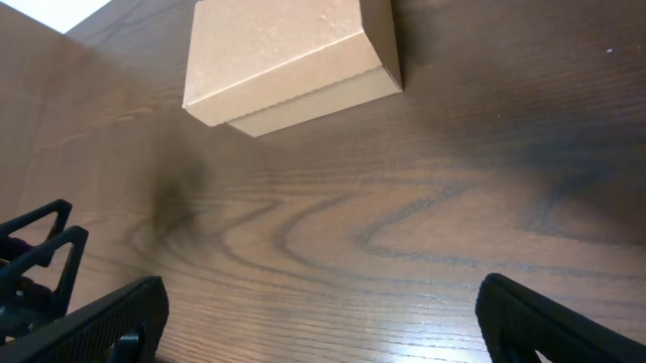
Side offset from my fingertips to the box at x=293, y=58? Answer in cm. Use signs: + is right.
-2.3
how far till the fingertips are even with the box
Answer in cm.
20.3
